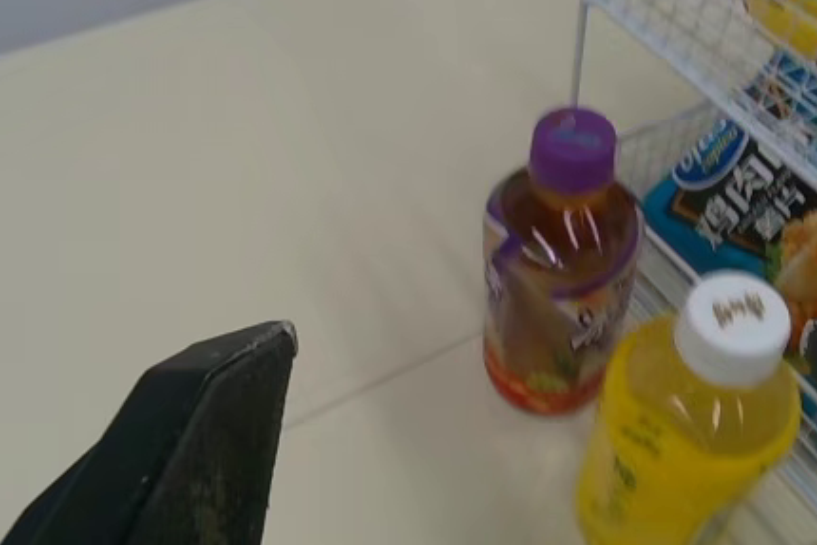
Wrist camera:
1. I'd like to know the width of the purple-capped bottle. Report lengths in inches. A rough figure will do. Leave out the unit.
2
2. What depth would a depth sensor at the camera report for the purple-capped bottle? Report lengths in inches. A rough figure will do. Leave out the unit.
11
